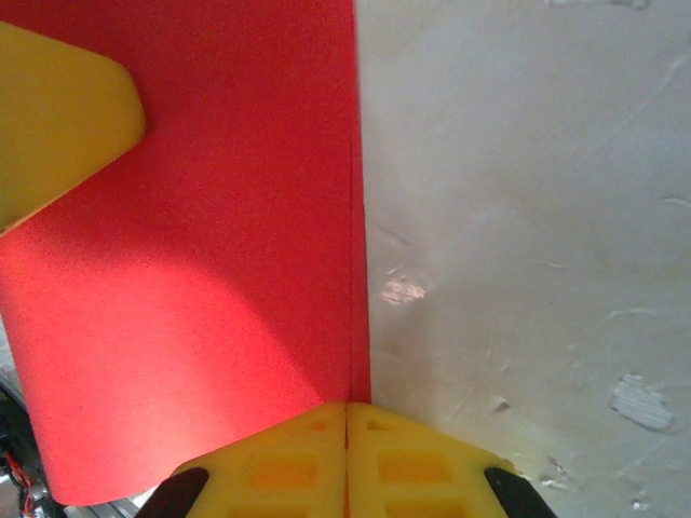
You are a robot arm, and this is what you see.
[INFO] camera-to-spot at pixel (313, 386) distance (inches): 3.6
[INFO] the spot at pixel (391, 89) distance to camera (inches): 2.6
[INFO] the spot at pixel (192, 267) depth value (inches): 3.7
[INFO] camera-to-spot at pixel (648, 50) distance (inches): 1.9
